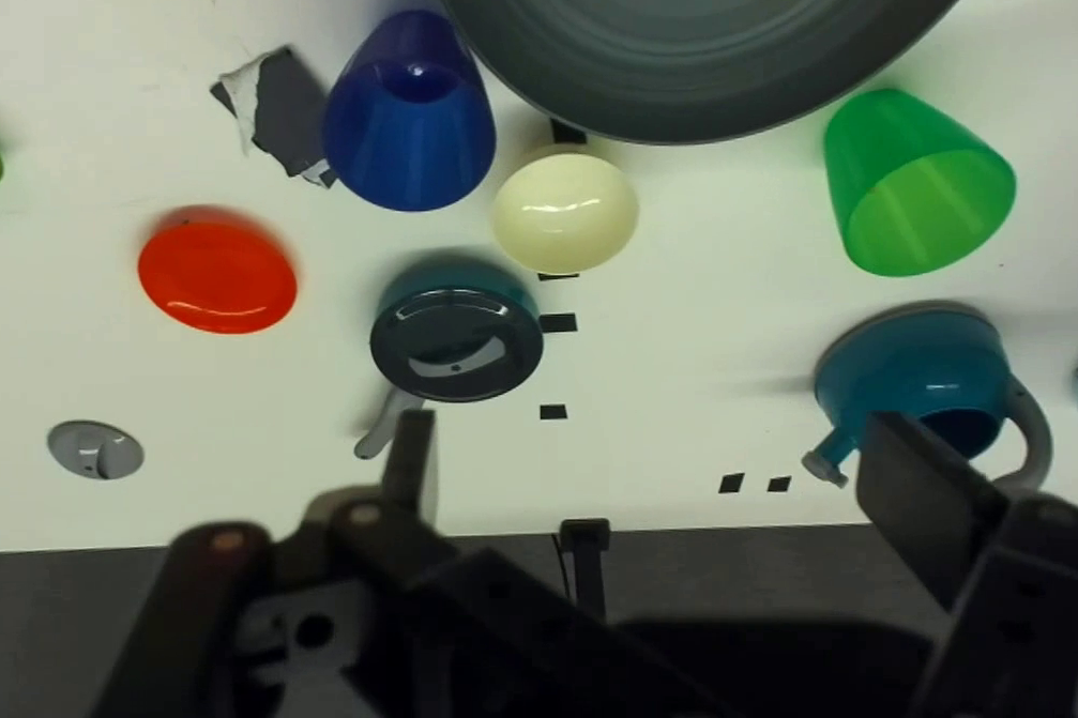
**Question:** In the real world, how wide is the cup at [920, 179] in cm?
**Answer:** 9.2

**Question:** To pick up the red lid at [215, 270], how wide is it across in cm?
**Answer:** 9.5

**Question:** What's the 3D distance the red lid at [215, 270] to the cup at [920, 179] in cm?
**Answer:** 39.1

